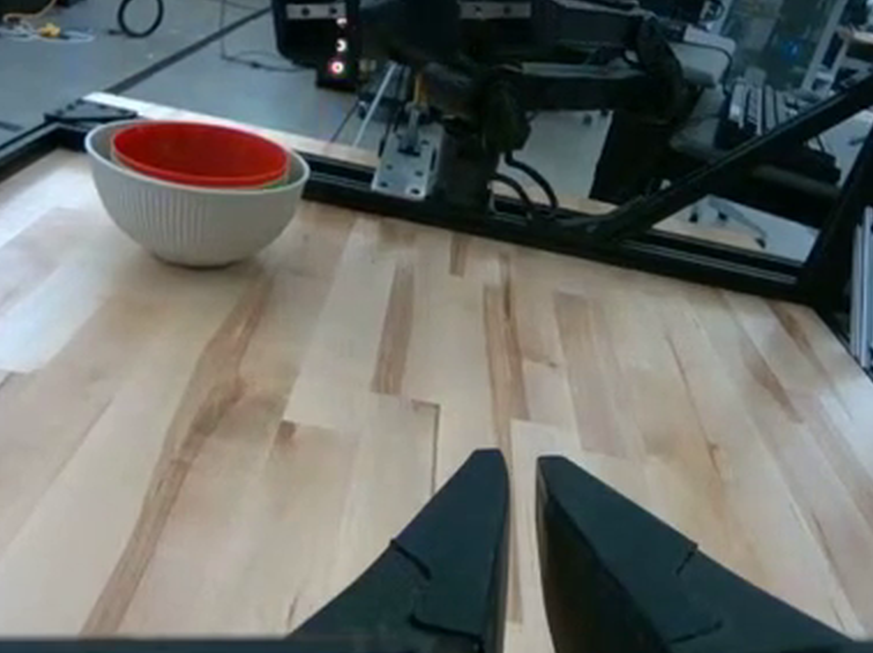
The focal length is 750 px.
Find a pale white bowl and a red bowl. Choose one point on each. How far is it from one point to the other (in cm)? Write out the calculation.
Pale white bowl: at (204, 227), depth ≈ 48.6 cm
Red bowl: at (195, 153), depth ≈ 56.6 cm
Difference across the image ≈ 7.8 cm
Depth difference = 56.6 - 48.6 = 8.0 cm
Total distance = √(difference across the image² + depth difference²) = √(7.8² + 8.0²) = 11.2 cm
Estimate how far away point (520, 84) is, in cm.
63.7
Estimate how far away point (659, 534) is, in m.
0.078
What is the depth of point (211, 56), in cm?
431.7
